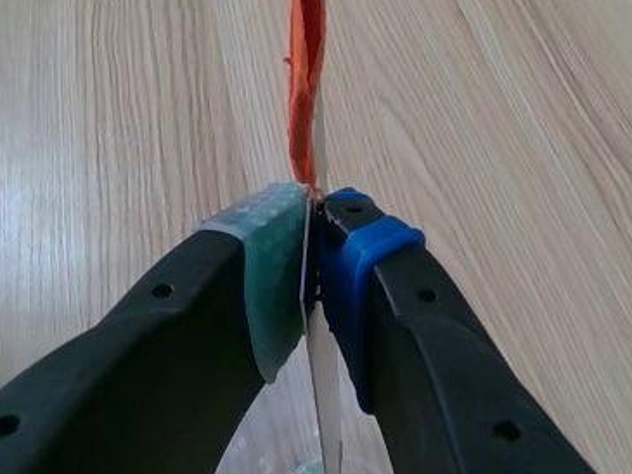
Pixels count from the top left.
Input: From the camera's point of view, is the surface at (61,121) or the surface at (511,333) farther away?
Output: the surface at (61,121)
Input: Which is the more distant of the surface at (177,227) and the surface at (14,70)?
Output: the surface at (14,70)
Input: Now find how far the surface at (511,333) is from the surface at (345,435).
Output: 83 millimeters
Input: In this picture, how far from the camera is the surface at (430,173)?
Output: 336 millimeters
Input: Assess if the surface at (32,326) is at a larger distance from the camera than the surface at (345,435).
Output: yes
